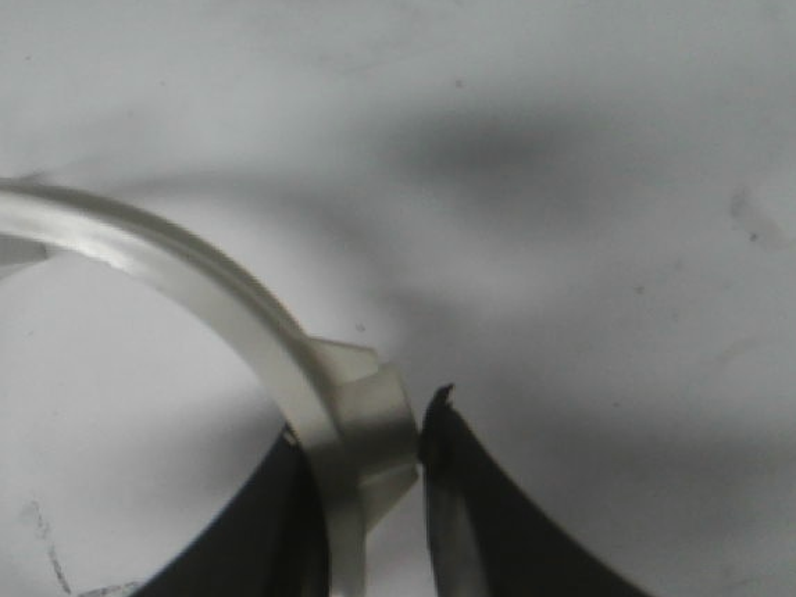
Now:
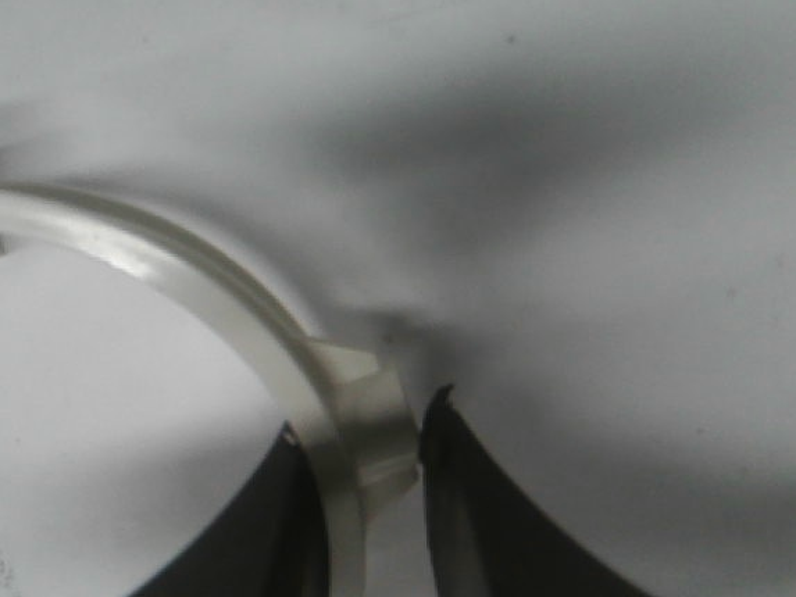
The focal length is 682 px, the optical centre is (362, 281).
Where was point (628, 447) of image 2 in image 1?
[565, 416]
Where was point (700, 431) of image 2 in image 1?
[625, 401]
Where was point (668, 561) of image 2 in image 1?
[601, 512]
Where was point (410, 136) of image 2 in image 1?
[382, 159]
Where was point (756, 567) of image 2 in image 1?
[675, 517]
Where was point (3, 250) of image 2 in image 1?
[45, 256]
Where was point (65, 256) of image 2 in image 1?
[98, 259]
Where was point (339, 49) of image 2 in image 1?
[324, 88]
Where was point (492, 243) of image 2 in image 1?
[450, 246]
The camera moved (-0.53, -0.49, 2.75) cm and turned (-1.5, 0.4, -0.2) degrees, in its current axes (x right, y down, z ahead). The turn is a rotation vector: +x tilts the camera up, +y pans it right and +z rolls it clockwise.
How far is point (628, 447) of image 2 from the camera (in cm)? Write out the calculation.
Match in image 1: (565, 416)
Lens distortion: small
With the camera's turn undone = (565, 416) rotated by (1.5, -0.4, 0.2) degrees = (558, 398)
Disparity in x = 558 − 628 = -70 px
Pixels from centre = 558 − 362 = 196 px
Depth = (focal length × move right − pixels from centre × move ahead) ÷ disparity = (682 × (-0.53) − 196 × 2.75) ÷ (-70) = (-361.46 − 539) ÷ (-70) = -900.46 ÷ (-70) = 12.9 cm
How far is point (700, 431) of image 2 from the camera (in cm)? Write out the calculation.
Match in image 1: (625, 401)
Lens distortion: small
With the camera's turn undone = (625, 401) rotated by (1.5, -0.4, 0.2) degrees = (618, 383)
Disparity in x = 618 − 700 = -82 px
Pixels from centre = 618 − 362 = 256 px
Depth = (focal length × move right − pixels from centre × move ahead) ÷ disparity = (682 × (-0.53) − 256 × 2.75) ÷ (-82) = (-361.46 − 704) ÷ (-82) = -1065.46 ÷ (-82) = 13.0 cm
